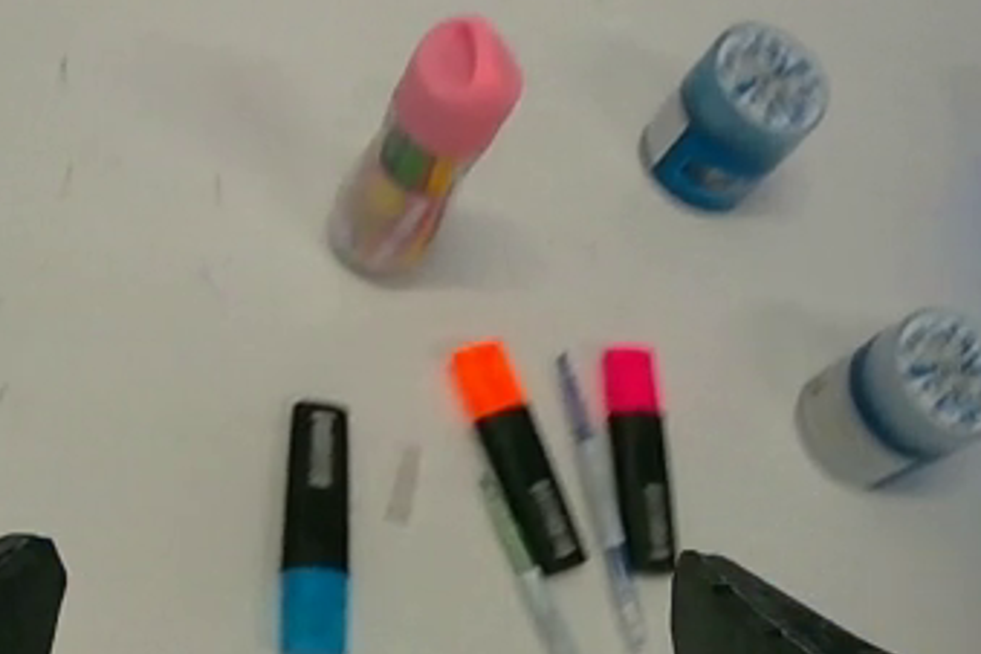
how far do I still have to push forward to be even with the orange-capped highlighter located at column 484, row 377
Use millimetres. 254 millimetres
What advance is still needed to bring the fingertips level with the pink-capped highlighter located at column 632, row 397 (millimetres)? 260 millimetres
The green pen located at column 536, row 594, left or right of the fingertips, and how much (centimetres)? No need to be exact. right: 6 centimetres
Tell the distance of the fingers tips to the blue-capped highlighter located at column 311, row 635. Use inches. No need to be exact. 11 inches
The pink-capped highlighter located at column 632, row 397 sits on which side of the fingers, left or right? right
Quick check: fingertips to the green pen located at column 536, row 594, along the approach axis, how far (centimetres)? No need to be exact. 17 centimetres
